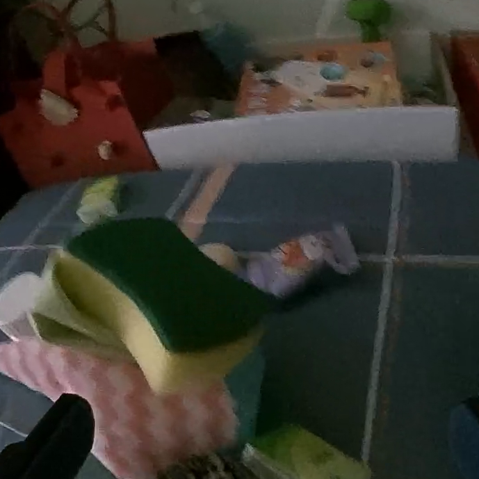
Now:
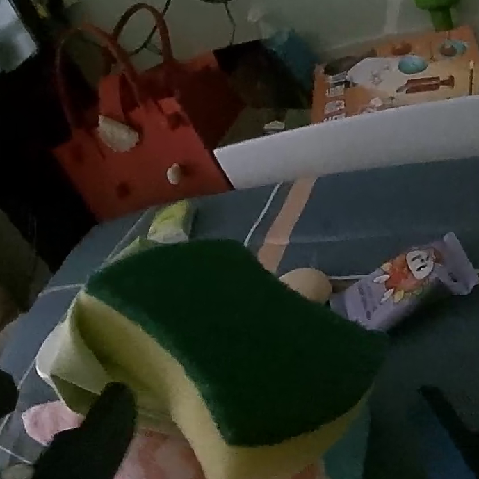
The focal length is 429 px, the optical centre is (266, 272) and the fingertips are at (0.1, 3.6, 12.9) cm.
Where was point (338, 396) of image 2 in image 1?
[242, 324]
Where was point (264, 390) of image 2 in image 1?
[188, 320]
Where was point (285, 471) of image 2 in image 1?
[201, 382]
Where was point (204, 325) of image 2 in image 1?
[147, 277]
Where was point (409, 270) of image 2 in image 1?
[302, 251]
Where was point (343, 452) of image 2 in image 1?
[243, 381]
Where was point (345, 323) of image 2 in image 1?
[248, 285]
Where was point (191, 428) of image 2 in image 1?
[138, 346]
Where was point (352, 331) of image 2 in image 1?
[252, 290]
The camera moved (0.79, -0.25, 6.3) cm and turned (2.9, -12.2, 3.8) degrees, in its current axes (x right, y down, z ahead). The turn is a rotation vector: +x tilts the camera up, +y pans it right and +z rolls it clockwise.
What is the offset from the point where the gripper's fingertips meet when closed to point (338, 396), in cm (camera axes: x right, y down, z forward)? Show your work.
Match in image 1: (242, 324)
Lens distortion: too large to triangulate
Depth by eye ≈ 11.8 cm
Right of the camera ≈ 2.1 cm
Down from the camera ≈ 3.6 cm
Offset = (right, down, depth) - fingertips = (2.1, 3.6, 11.8) - (0.1, 3.6, 12.9) = (2.0, 0.0, -1.1) cm
If I closed now, would that point be between the fingertips? yes
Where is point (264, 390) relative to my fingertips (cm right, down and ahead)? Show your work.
Match in image 1: (188, 320)
Lens distortion: small
Corrected for the turn = (188, 320) rotated by (-2.9, 12.2, -3.8) degrees = (284, 343)
Disparity in y = 343 - 390 = -47 px
Pixels from centre = 343 - 272 = 71 px
Depth = (focal length × move down - pixels from centre × move ahead) / disparity = (429 × (-0.25) - 71 × 6.3) / (-47) = (-107.25 - 447.3) / (-47) = -554.55 / (-47) = 11.8 cm
Right of the camera = (x - centre x) × depth / focal length = (264 - 266) × 11.8 / 429 = -0.1 cm
Down from the camera = (y - centre y) × depth / focal length = (390 - 272) × 11.8 / 429 = 3.2 cm
Offset = (right, down, depth) - fingertips = (-0.1, 3.2, 11.8) - (0.1, 3.6, 12.9) = (-0.2, -0.4, -1.1) cm
If I closed now, would that point be between the fingertips? yes
